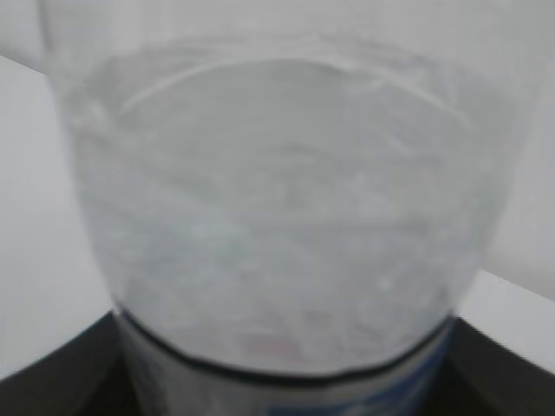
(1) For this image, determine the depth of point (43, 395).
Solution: approximately 6.3 cm
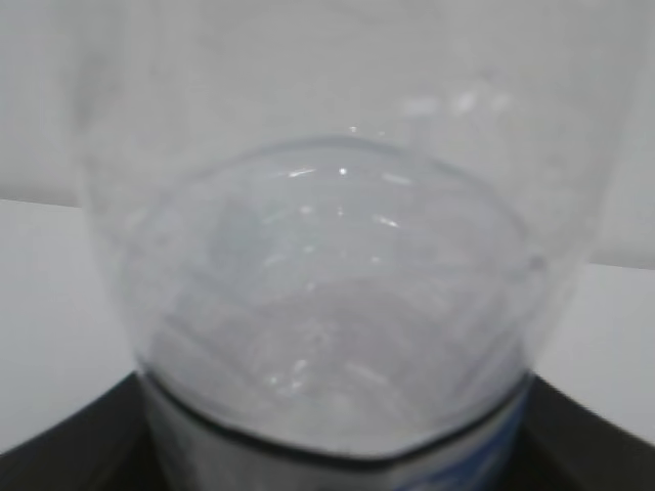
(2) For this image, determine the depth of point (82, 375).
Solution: approximately 27.2 cm
